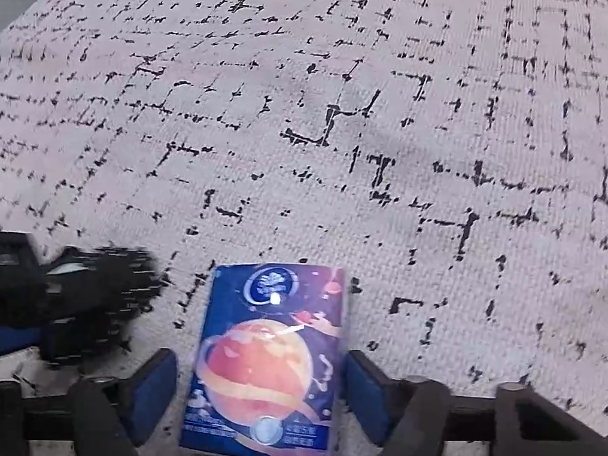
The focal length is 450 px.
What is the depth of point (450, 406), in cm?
8.2
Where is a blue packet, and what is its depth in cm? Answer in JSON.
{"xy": [264, 384], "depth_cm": 12.8}
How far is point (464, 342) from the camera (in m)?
0.143
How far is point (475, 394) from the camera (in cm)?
13.3
